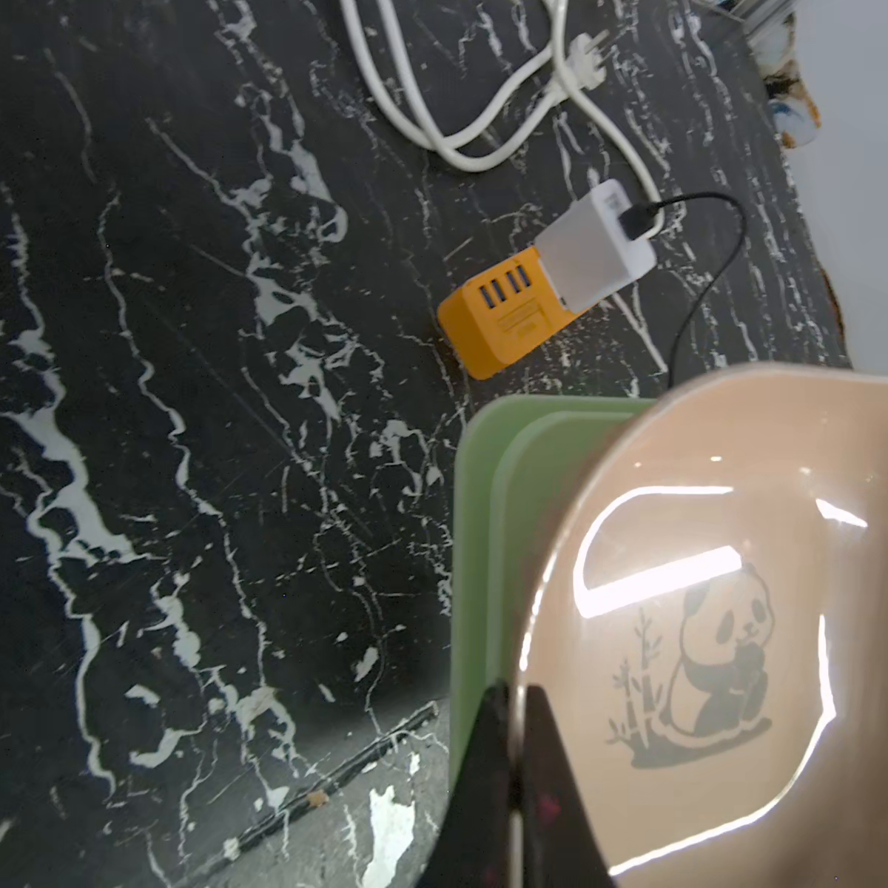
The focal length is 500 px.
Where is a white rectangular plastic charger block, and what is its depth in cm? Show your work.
Pixel: (593, 260)
Edges: (569, 208), (618, 289)
Size in the image = sqrt((618 - 569)^2 + (289 - 208)^2) = 95 px
Real size: about 4.9 cm
Distance = focal length * real size / size in the image = 500 * 4.9 / 95 = 25.8 cm
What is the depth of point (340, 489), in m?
0.241
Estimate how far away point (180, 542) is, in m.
0.202
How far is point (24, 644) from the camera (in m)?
0.173
